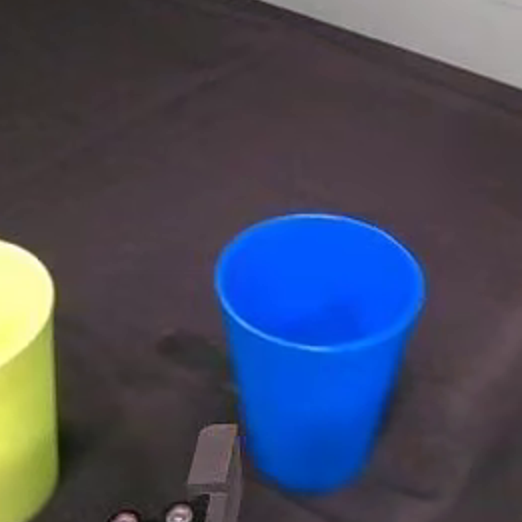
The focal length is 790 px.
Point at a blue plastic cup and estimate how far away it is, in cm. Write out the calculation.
Location: (323, 291)
Opposite edges: (306, 214), (357, 472)
Size in pixels = √((357 - 306)² + (472 - 214)²) = 263 px
Physical size ≈ 9.3 cm
Depth = focal length × physical size / size in pixels = 790 × 9.3 / 263 = 27.9 cm
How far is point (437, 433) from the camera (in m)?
0.30
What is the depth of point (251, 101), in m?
0.50
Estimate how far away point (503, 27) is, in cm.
82.5
